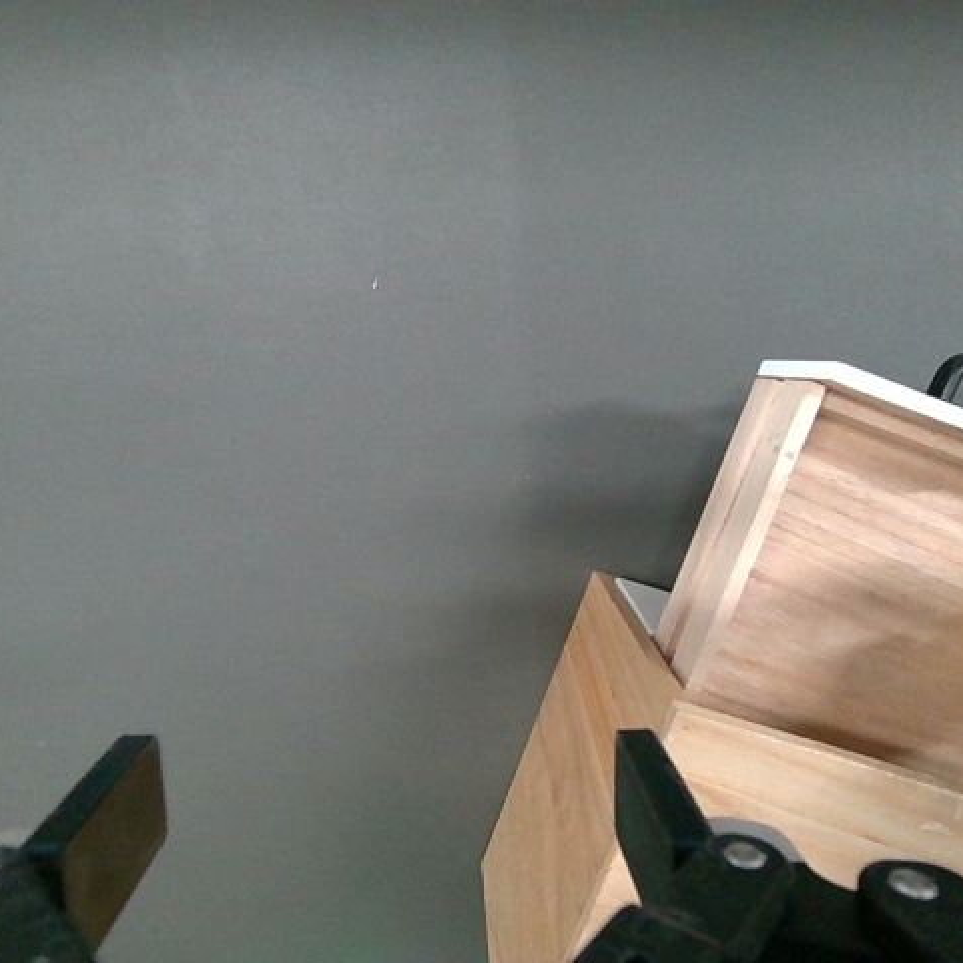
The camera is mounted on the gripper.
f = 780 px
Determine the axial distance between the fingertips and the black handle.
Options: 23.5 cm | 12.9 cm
23.5 cm
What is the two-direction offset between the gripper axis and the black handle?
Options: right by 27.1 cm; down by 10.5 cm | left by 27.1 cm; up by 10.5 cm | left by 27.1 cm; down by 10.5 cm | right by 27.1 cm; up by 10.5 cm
right by 27.1 cm; up by 10.5 cm
